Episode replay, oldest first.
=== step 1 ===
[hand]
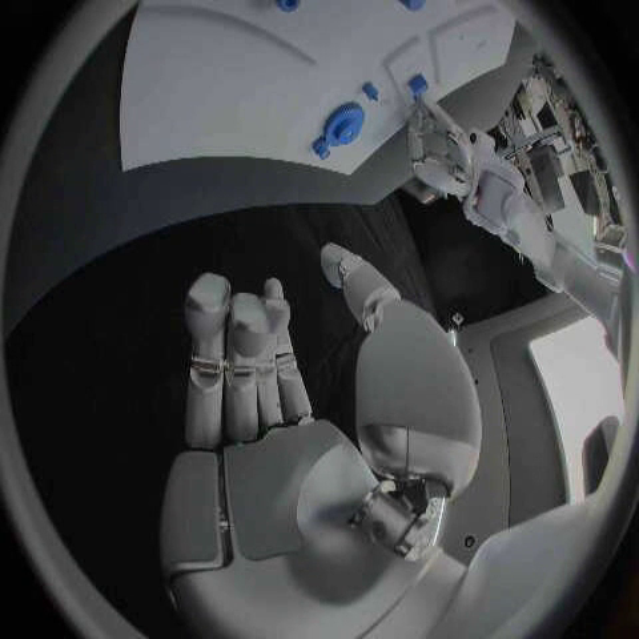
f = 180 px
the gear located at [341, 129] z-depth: 7.1 in.
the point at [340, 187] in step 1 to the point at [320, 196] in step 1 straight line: 2.2 in.
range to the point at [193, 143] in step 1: 4.3 in.
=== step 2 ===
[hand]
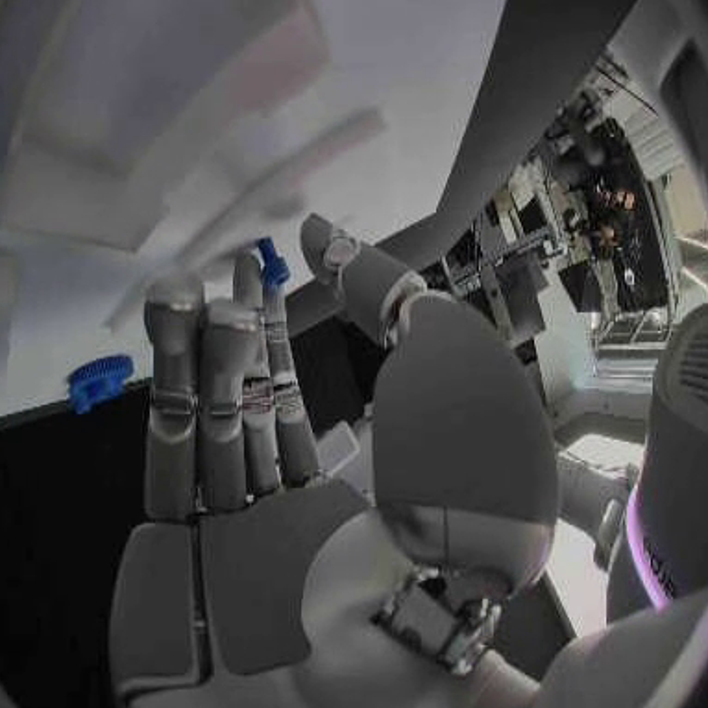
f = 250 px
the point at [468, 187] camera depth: 8.0 in.
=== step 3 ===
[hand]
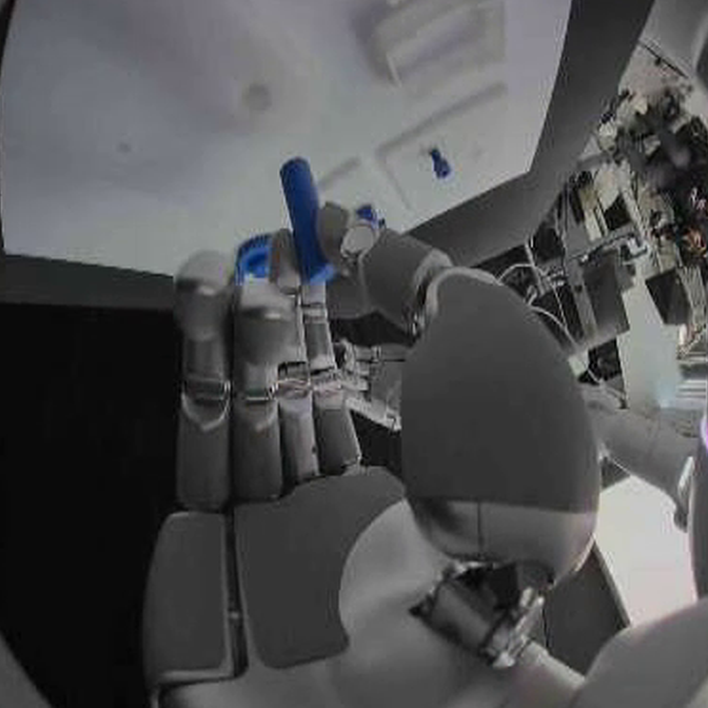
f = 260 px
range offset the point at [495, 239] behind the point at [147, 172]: 14.2 in.
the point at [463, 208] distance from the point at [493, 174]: 2.9 in.
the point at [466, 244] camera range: 18.1 in.
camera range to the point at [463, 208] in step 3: 12.2 in.
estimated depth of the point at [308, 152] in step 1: 8.6 in.
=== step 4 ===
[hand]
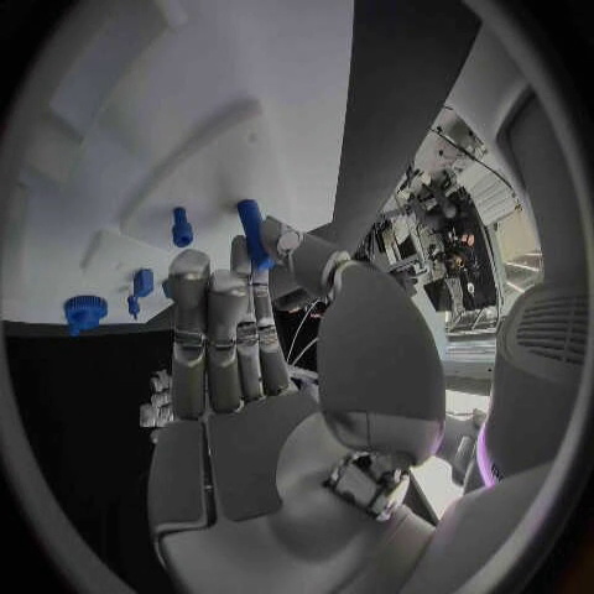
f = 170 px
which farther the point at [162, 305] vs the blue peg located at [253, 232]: The point at [162, 305].
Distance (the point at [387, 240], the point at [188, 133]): 55.3 in.
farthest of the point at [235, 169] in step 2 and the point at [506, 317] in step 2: The point at [506, 317] in step 2.
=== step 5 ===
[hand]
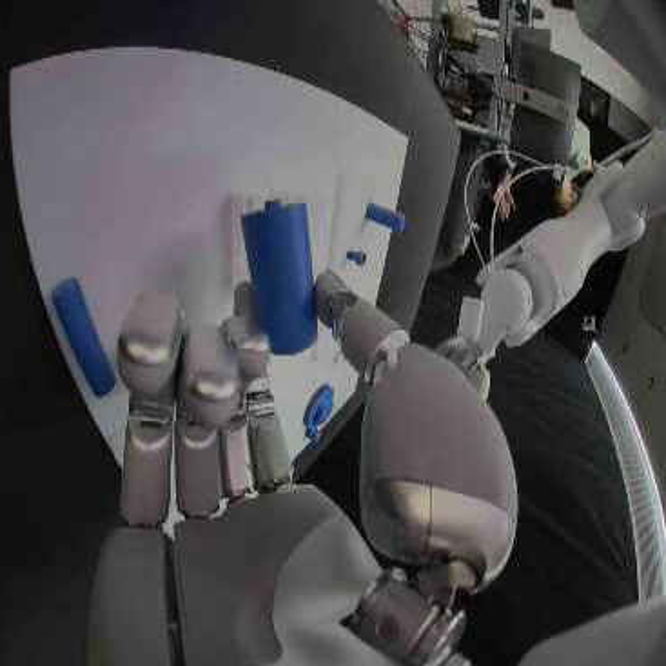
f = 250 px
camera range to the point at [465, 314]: 12.3 in.
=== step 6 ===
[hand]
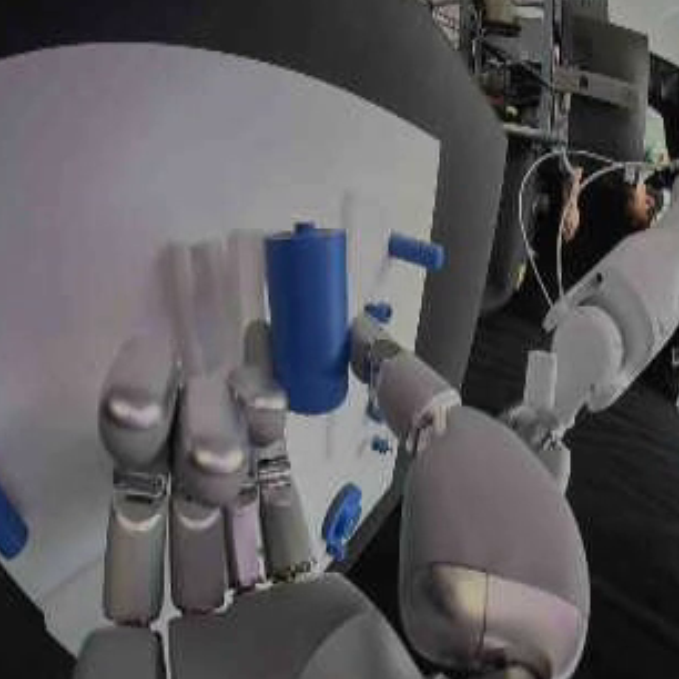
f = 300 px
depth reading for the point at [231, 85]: 4.4 in.
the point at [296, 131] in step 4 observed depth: 3.2 in.
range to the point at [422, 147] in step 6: 10.0 in.
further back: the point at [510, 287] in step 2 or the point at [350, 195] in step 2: The point at [510, 287] in step 2.
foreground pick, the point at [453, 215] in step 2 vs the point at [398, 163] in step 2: The point at [398, 163] in step 2.
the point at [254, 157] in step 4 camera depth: 3.4 in.
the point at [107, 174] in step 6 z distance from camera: 3.2 in.
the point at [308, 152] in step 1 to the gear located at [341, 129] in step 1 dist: 2.3 in.
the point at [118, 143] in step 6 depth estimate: 3.2 in.
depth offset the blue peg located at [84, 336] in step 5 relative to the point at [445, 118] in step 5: -13.1 in.
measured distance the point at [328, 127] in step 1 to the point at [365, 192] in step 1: 15.4 in.
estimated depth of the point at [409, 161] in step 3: 7.3 in.
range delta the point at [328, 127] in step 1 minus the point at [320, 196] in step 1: -8.1 in.
